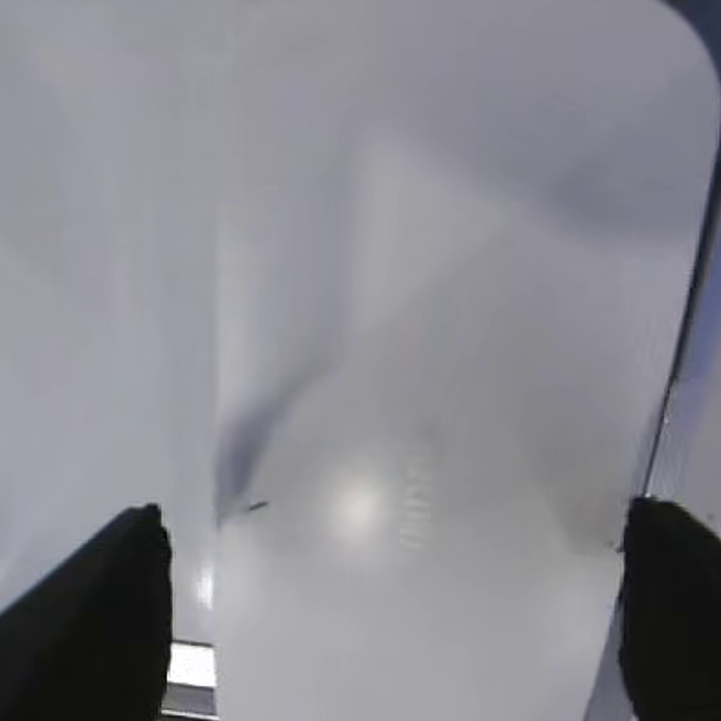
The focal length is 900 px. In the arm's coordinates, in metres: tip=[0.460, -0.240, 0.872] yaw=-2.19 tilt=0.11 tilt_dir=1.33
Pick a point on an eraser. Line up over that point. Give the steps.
Eraser: at (454, 298)
Where the gripper would land: (398, 511)
Gap right in the picture ≈ 0.006 m
Gap up in the picture ≈ 0.033 m
Picture right, in the arm's axes = (cos(yaw), sin(yaw)) = (cos(-2.19), sin(-2.19)) = (-0.580, -0.814)
Picture up, in the arm's axes = (-sin(yaw), cos(yaw)) = (0.814, -0.580)
Move = gap right × picture right + gap up × picture up = 0.006 × (-0.580, -0.814) + 0.033 × (0.814, -0.580) = (0.023, -0.024) m
Goal = tip + move = (0.460, -0.240) + (0.023, -0.024) = (0.483, -0.264) m
Length of the move = √(0.023² + (-0.024)²) = 0.033 m
Lined up to begin with (within 0.02 m)? 0.033 ≥ 0.02, so no
